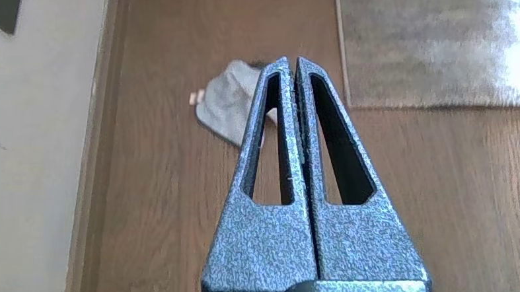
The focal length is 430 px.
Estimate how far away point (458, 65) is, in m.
0.756
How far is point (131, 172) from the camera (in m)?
0.709
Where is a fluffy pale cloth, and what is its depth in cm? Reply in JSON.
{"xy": [224, 106], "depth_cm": 72.8}
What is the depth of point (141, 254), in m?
0.666
